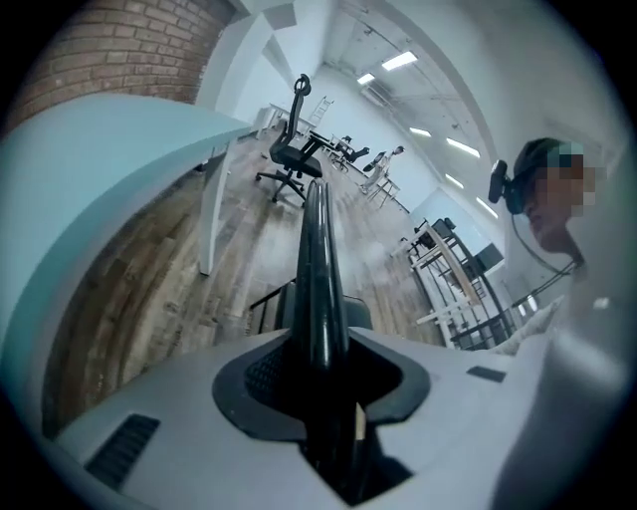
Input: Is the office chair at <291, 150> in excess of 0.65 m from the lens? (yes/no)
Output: yes
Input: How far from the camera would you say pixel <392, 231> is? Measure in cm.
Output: 342.0 cm
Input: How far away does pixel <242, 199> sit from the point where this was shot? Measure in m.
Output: 1.251 m
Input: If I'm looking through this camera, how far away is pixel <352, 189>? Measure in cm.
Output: 371.5 cm
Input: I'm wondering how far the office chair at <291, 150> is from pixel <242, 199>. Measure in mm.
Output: 742 mm
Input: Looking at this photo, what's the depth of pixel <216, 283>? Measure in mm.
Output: 738 mm
